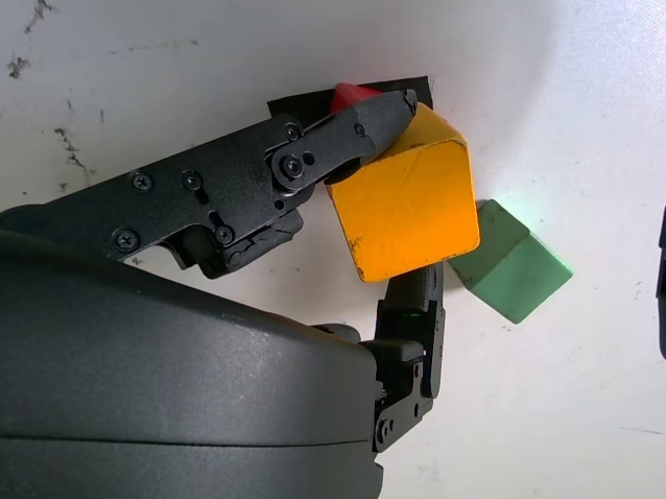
(1) Need the farther of the surface at (480, 140) and the surface at (632, 294) from the camera.
Solution: The surface at (632, 294)
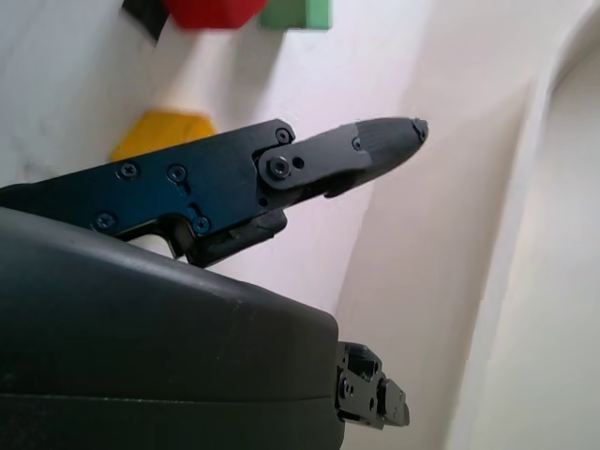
(2) Need the farther of the surface at (449, 398) and the surface at (303, 49) from the camera.
Solution: The surface at (449, 398)
